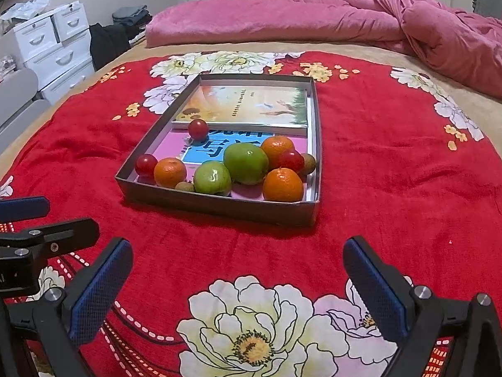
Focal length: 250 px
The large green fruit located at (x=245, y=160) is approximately 48 mm in width.
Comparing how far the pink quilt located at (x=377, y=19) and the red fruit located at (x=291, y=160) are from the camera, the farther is the pink quilt.
